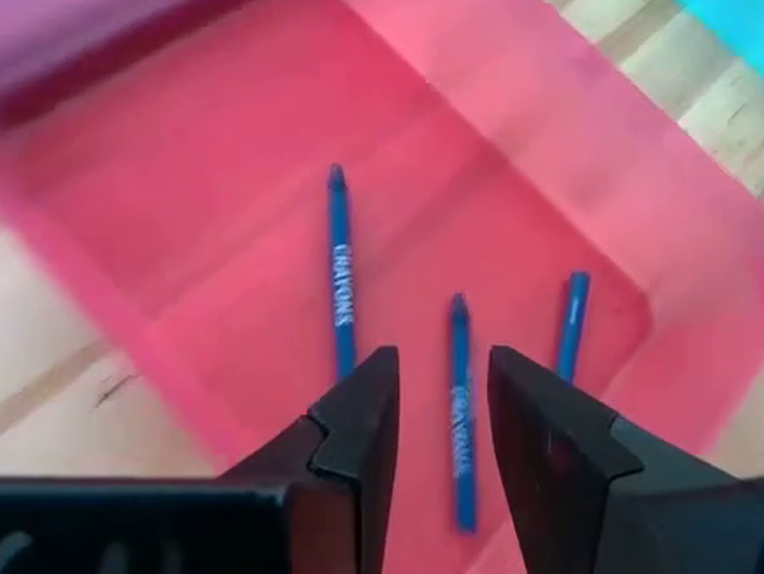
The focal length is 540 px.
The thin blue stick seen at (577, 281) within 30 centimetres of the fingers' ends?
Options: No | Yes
Yes
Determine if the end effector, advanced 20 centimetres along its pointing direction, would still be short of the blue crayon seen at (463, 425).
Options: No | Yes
No
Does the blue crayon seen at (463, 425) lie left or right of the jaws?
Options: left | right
right
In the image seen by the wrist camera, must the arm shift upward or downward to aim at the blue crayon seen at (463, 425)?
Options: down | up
down
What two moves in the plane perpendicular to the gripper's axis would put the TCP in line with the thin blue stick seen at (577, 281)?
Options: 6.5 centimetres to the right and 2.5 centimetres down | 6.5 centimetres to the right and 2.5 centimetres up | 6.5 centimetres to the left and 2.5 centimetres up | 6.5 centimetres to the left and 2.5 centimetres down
6.5 centimetres to the right and 2.5 centimetres down
